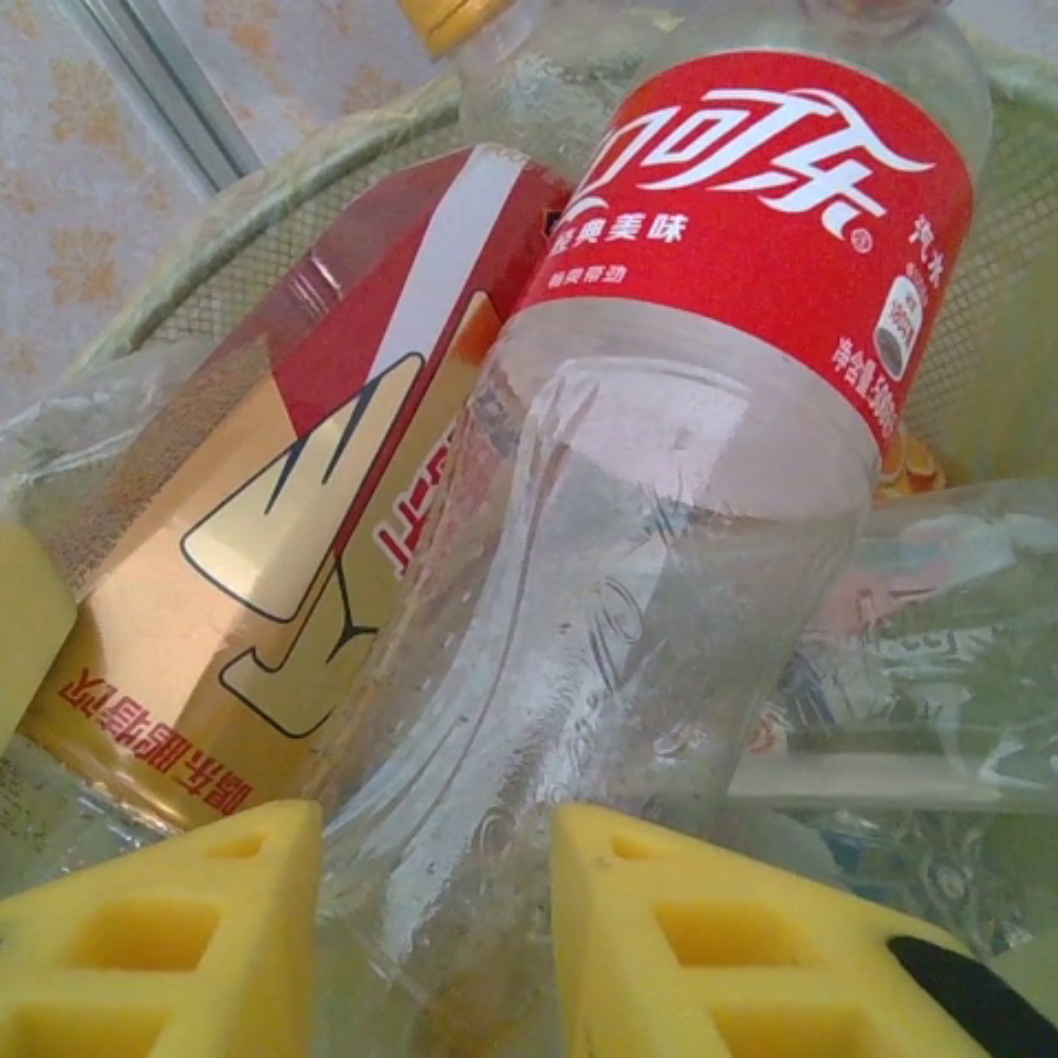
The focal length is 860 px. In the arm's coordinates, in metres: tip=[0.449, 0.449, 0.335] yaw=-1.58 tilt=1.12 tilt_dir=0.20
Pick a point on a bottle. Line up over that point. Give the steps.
Bottle: at (677, 424)
Spot straight below the gripper: (457, 855)
Offset right in the picture: about 0.033 m
Offset up in the picture: about 0.046 m
Picture right, in the arm's axes = (cos(yaw), sin(yaw)) = (cos(-1.58), sin(-1.58)) = (-0.009, -1.000)
Picture up, in the arm's axes = (-sin(yaw), cos(yaw)) = (1.000, -0.009)
Move = offset right * picture right + offset up * picture up = 0.033 * (-0.009, -1.000) + 0.046 * (1.000, -0.009) = (0.046, -0.033) m
Goal = tip + move = (0.449, 0.449) + (0.046, -0.033) = (0.495, 0.416) m
Distance to move = sqrt(0.046^2 + (-0.033)^2) = 0.057 m
Lined up before moving (within 0.02 m)? 0.057 >= 0.02, so no
